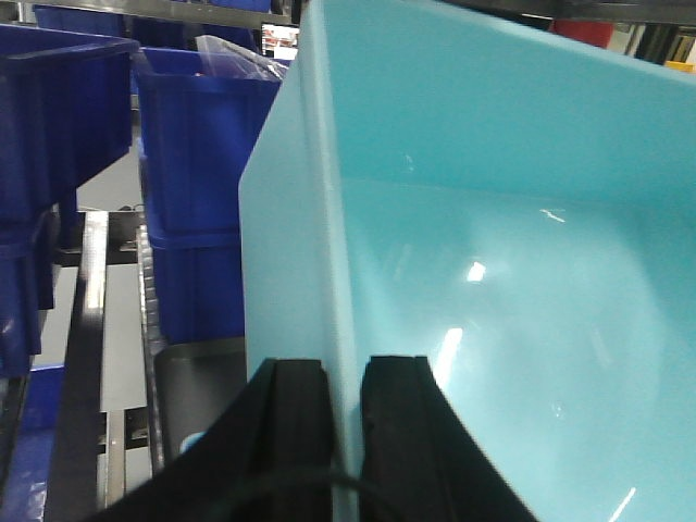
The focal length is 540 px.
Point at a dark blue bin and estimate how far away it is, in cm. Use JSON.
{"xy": [201, 122], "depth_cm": 57.2}
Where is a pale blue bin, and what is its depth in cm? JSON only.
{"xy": [468, 193], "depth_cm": 28.1}
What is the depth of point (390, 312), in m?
0.24
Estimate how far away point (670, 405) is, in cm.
26.7
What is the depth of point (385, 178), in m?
0.27
